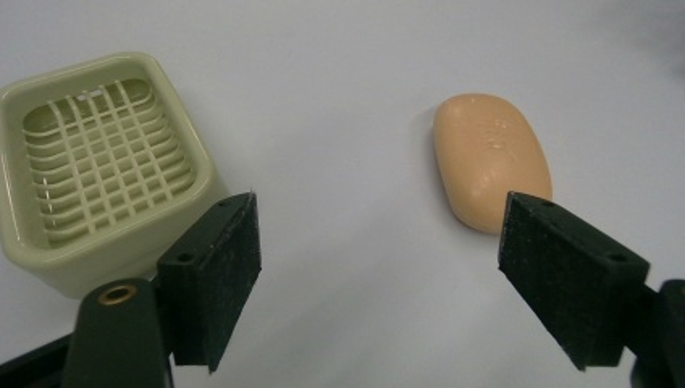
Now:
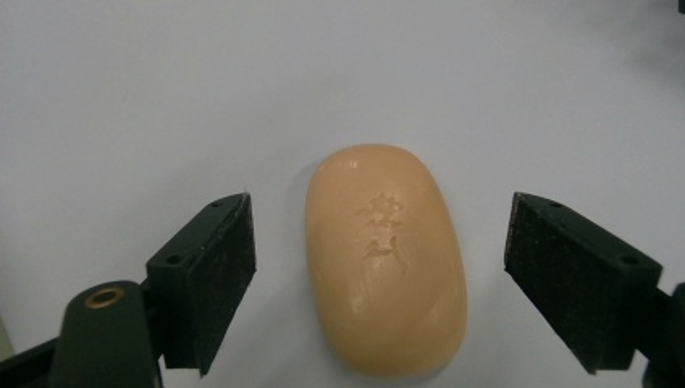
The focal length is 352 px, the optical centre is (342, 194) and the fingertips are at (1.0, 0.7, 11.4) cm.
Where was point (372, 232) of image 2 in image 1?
[490, 136]
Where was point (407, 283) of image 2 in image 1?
[515, 168]
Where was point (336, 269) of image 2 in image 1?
[465, 156]
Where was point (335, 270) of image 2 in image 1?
[464, 157]
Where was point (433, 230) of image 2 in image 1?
[530, 143]
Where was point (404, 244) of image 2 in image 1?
[511, 147]
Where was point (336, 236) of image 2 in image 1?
[463, 138]
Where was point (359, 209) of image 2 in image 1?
[479, 124]
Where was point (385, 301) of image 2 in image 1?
[500, 176]
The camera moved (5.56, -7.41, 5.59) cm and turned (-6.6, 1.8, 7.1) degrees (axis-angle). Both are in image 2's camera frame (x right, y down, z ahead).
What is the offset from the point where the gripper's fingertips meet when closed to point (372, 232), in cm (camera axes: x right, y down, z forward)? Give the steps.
Match in image 1: (490, 136)
Lens distortion: small
Without the rotation = (490, 136) rotated by (6.6, -1.8, -7.1) degrees = (470, 77)
Disparity in y = 77 - 232 = -155 px
Pixels from centre = 77 - 194 = -117 px
Depth = (focal length * move down - pixels from centre * move ahead) / disparity = (352 * (-7.41) - (-117) * 5.59) / (-155) = (-2608.32 - (-654.03)) / (-155) = -1954.29 / (-155) = 12.6 cm
Right of the camera = (x - centre x) * depth / focal length = (372 - 342) * 12.6 / 352 = 1.1 cm
Down from the camera = (y - centre y) * depth / focal length = (232 - 194) * 12.6 / 352 = 1.4 cm
From the fingertips = (right, down, depth) - fingertips = (1.1, 1.4, 12.6) - (1.0, 0.7, 11.4) = (0.1, 0.7, 1.2) cm
Between the fingers? maybe
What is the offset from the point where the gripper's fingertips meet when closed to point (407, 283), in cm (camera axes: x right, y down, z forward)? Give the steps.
Match in image 1: (515, 168)
Lens distortion: small
Without the rotation = (515, 168) rotated by (6.6, -1.8, -7.1) degrees = (498, 107)
Disparity in y = 107 - 283 = -176 px
Pixels from centre = 107 - 194 = -87 px
Depth = (focal length * move down - pixels from centre * move ahead) / disparity = (352 * (-7.41) - (-87) * 5.59) / (-176) = (-2608.32 - (-486.33)) / (-176) = -2121.99 / (-176) = 12.1 cm
Right of the camera = (x - centre x) * depth / focal length = (407 - 342) * 12.1 / 352 = 2.2 cm
Down from the camera = (y - centre y) * depth / focal length = (283 - 194) * 12.1 / 352 = 3.1 cm
From the fingertips = (right, down, depth) - fingertips = (2.2, 3.1, 12.1) - (1.0, 0.7, 11.4) = (1.2, 2.4, 0.7) cm
Between the fingers? no
